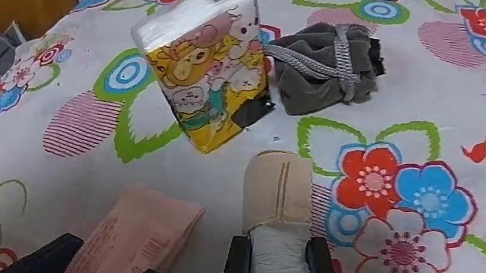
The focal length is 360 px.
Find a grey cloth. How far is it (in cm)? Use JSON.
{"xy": [317, 82], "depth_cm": 18.6}
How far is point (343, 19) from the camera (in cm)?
26.4
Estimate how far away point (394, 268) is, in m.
0.135
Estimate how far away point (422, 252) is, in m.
0.139
